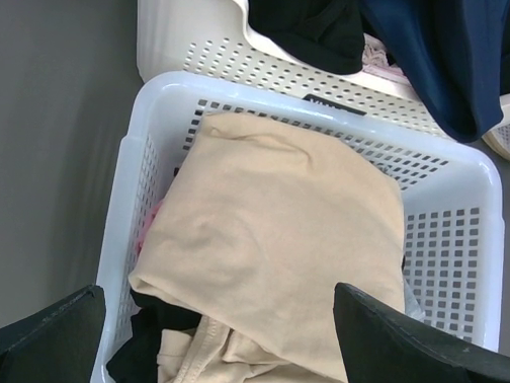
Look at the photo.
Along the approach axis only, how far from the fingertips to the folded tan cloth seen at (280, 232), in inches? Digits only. 5.1
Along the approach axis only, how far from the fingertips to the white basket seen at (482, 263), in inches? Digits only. 5.6
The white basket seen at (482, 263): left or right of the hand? right
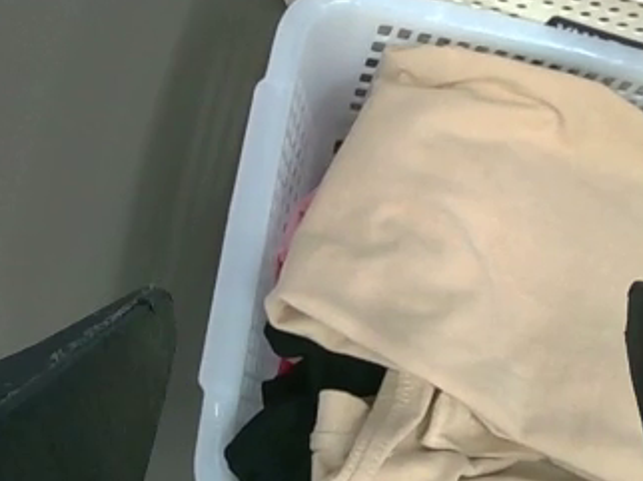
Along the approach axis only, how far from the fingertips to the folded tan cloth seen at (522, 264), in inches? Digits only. 5.4
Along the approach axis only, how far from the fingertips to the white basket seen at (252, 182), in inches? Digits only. 5.9
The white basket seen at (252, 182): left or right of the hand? left
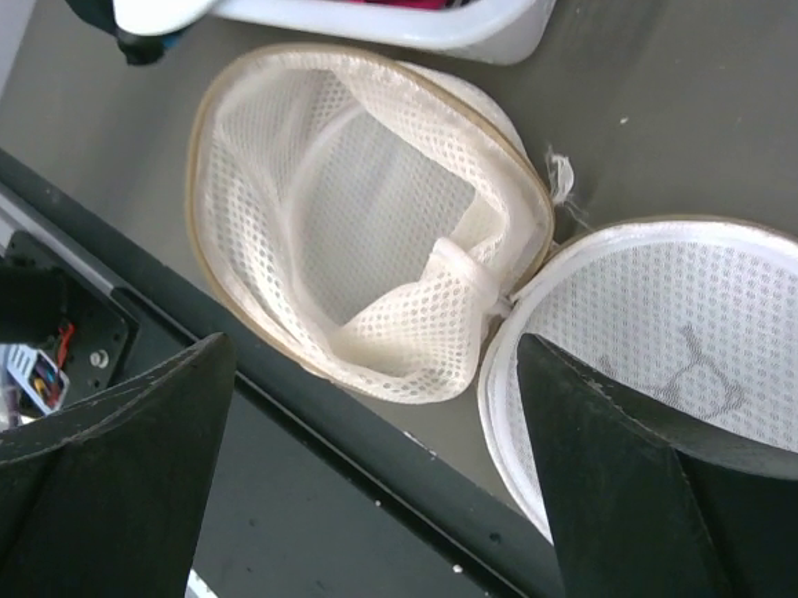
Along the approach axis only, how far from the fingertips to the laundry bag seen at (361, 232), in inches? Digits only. 4.8
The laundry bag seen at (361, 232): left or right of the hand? left
